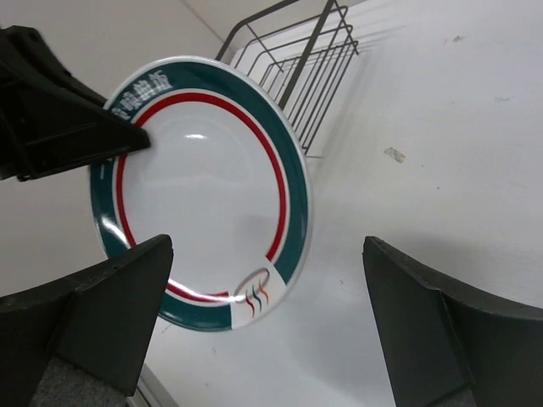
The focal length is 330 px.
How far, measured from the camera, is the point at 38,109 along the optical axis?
22.1 cm

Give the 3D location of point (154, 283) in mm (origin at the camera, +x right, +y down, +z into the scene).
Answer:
(-49, 32, 130)

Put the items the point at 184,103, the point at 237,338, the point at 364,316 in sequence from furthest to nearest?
the point at 237,338 > the point at 364,316 > the point at 184,103

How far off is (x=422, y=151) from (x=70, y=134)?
33.2 cm

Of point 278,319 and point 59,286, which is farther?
point 278,319

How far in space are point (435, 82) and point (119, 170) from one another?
36.2 cm

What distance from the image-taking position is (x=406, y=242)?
32.9cm

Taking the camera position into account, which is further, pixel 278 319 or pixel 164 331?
pixel 164 331

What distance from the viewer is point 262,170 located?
201 millimetres

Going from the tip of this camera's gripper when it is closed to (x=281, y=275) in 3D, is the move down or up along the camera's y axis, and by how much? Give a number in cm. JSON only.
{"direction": "down", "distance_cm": 2.4}

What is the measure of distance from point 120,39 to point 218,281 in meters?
0.678

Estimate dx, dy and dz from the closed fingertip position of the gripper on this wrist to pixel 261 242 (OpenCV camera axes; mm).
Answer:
(-5, 6, 58)

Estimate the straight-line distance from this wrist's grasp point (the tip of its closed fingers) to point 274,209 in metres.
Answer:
0.052

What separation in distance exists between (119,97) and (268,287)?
16.0 centimetres

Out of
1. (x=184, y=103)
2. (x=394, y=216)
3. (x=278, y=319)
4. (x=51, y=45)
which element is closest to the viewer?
(x=184, y=103)

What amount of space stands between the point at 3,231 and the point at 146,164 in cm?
54.5

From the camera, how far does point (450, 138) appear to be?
351 mm

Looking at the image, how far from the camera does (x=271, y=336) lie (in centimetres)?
38.5

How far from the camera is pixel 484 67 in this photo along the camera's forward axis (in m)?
0.363

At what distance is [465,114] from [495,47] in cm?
8.9

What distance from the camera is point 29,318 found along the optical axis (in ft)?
0.215

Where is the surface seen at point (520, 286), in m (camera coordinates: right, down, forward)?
(0.186, 0.066, 0.254)

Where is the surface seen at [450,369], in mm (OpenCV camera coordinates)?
(38, 37, 73)

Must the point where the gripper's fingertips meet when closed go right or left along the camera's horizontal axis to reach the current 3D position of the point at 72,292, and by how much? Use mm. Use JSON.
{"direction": "left", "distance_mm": 46}

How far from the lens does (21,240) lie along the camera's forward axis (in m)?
0.618

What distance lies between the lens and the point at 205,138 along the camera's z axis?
221 mm
